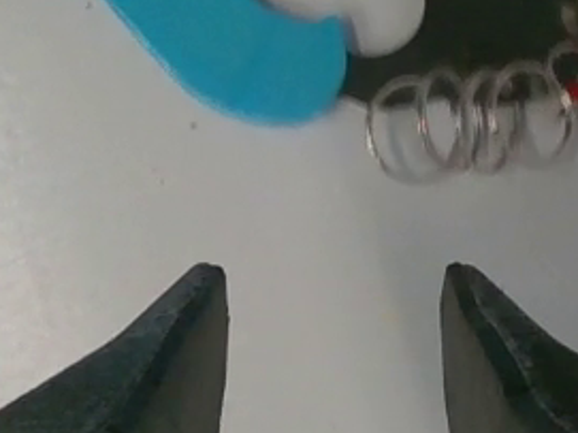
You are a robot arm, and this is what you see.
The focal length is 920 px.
Work out how far pixel <225, 246> is from pixel <103, 274>. Measure in centimetres. Digits only.
2.9

Using depth, how far is pixel <301, 88> from pixel <320, 376>, in centimetres? Digits only.
6.5

How far into the scene is pixel <301, 88>, counting from the camera, in centimetres? Digits only.
20.5

If I'm looking through this camera, how far away is pixel <320, 376>, in centimetres? Digits only.
20.8

depth of pixel <246, 237>
Measure in centimetres. Digits only.
21.0

So how far away from us is pixel <103, 274> in this picture, in centimetres? Digits only.
21.3

distance camera pixel <434, 137>
Measure in centimetres. Digits only.
20.7

